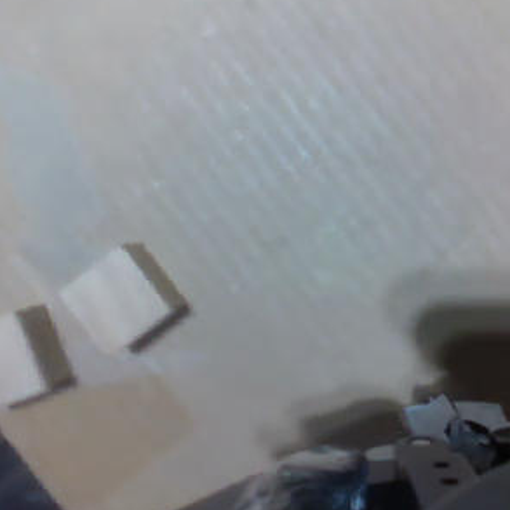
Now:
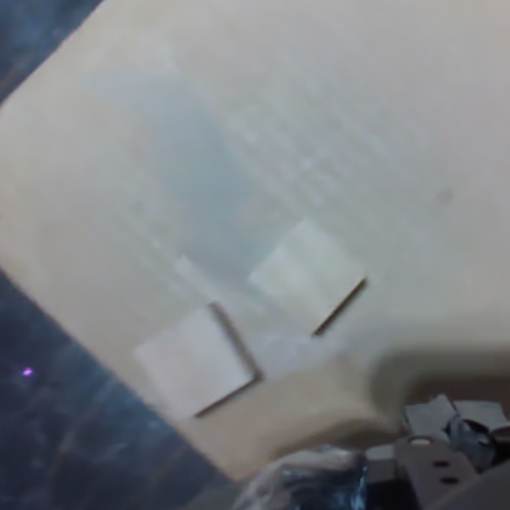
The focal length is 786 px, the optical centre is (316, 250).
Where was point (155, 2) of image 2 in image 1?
[37, 1]
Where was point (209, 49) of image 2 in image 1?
[80, 57]
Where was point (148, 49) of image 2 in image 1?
[22, 46]
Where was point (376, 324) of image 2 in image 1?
[194, 351]
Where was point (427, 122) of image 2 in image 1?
[278, 167]
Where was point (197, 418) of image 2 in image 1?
[10, 409]
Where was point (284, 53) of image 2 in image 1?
[152, 73]
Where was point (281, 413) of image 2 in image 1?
[89, 417]
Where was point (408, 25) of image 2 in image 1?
[277, 68]
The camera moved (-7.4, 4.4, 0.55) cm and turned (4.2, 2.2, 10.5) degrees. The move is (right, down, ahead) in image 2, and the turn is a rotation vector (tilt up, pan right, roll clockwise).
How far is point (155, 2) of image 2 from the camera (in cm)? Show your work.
In image 1: (37, 1)
Lens distortion: small
With the camera's turn undone = (37, 1) rotated by (-4.2, -2.2, -10.5) degrees = (-28, 117)
Parallax in x = -28 − 155 = -183 px
Pixels from centre = -28 − 316 = -344 px
Depth = (focal length × move right − pixels from centre × move ahead) ÷ parallax = (786 × (-7.4) − (-344) × 0.55) ÷ (-183) = (-5816.4 − (-189.2)) ÷ (-183) = -5627.2 ÷ (-183) = 30.7 cm
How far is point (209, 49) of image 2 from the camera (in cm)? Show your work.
In image 1: (80, 57)
Lens distortion: small
With the camera's turn undone = (80, 57) rotated by (-4.2, -2.2, -10.5) degrees = (24, 163)
Parallax in x = 24 − 209 = -185 px
Pixels from centre = 24 − 316 = -292 px
Depth = (focal length × move right − pixels from centre × move ahead) ÷ parallax = (786 × (-7.4) − (-292) × 0.55) ÷ (-185) = (-5816.4 − (-160.6)) ÷ (-185) = -5655.8 ÷ (-185) = 30.6 cm
